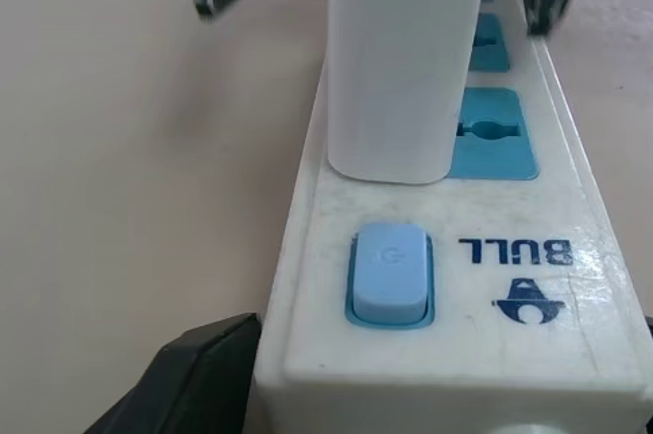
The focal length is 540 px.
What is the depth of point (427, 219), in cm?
9.2
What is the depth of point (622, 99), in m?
0.186
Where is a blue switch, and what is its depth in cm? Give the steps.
Position in the image: (390, 287)
Edge pixels: (350, 274), (431, 274)
Size in pixels = 431 − 350 = 81 px
Physical size ≈ 1.2 cm
Distance from the camera = focal length × physical size ÷ size in pixels = 540 × 1.2 ÷ 81 = 8.0 cm
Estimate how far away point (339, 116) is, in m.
0.091
